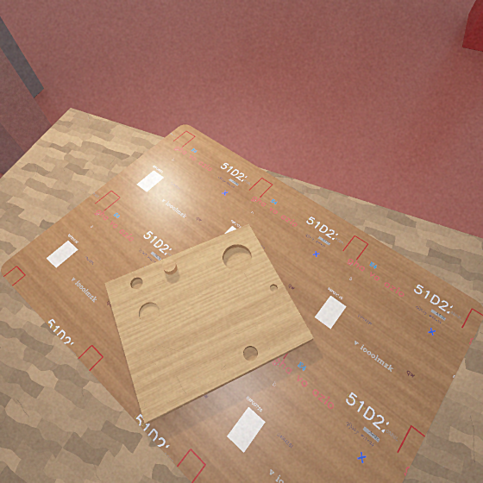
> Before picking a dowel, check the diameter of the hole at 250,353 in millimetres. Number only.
16
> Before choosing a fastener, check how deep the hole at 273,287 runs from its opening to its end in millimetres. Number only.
4
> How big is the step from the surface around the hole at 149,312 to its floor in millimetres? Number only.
4
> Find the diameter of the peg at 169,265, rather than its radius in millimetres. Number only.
17
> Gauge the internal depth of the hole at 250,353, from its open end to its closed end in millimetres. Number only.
7
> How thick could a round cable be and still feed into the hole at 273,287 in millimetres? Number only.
10
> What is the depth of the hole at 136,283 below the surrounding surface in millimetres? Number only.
6
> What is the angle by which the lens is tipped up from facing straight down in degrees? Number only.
29
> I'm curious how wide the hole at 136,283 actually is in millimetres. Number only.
16
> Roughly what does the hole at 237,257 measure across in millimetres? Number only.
38
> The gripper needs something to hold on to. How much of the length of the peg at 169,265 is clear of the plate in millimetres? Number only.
10
